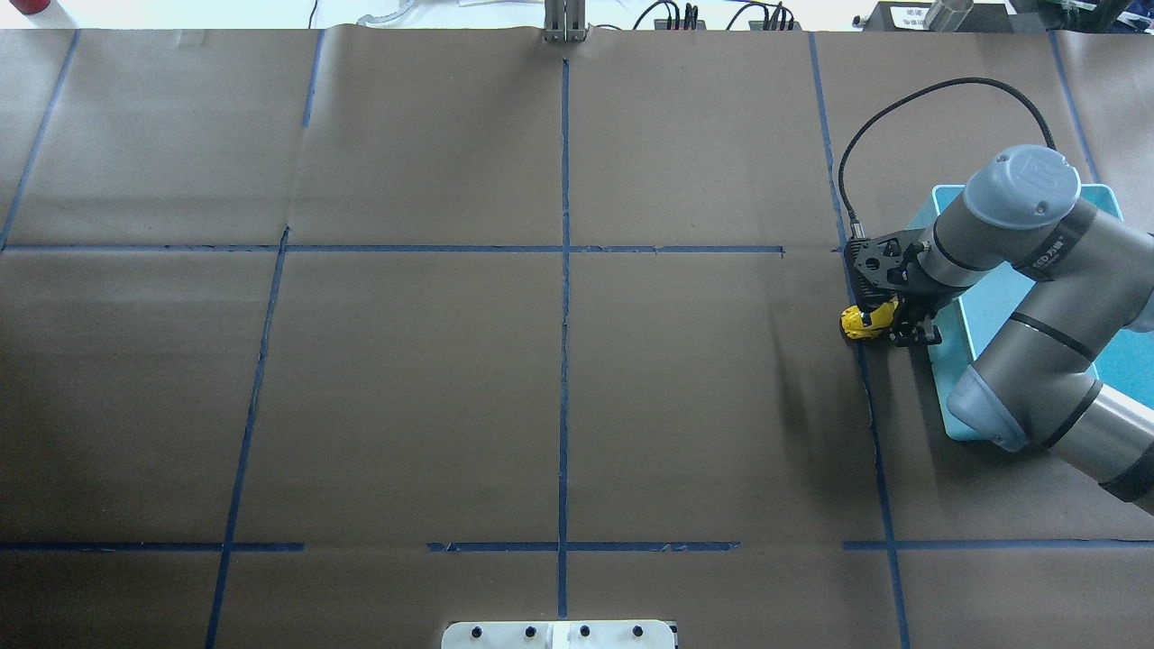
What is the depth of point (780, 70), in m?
1.020
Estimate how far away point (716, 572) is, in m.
0.749
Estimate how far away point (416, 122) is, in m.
0.975
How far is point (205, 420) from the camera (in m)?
0.805
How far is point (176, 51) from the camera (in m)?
1.020
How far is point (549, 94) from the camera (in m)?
0.989
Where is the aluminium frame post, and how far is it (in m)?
(564, 21), 0.992 m
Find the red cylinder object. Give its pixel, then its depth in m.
(24, 6), 1.172 m
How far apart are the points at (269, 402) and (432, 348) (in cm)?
21.8
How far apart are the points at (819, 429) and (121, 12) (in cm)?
142.4
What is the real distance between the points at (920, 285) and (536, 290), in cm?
47.0
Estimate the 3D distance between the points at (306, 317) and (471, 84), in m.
0.444
